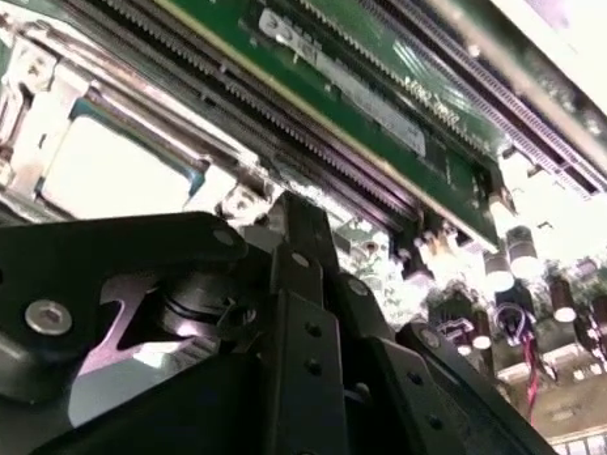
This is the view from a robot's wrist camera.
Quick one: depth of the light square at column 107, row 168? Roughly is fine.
Around 0.16 m.
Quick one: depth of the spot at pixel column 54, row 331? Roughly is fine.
Around 0.07 m.
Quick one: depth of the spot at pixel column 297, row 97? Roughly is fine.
Around 0.10 m.
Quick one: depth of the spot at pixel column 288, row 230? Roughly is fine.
Around 0.13 m.
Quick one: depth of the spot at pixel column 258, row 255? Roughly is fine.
Around 0.12 m.
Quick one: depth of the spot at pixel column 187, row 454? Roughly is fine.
Around 0.07 m.
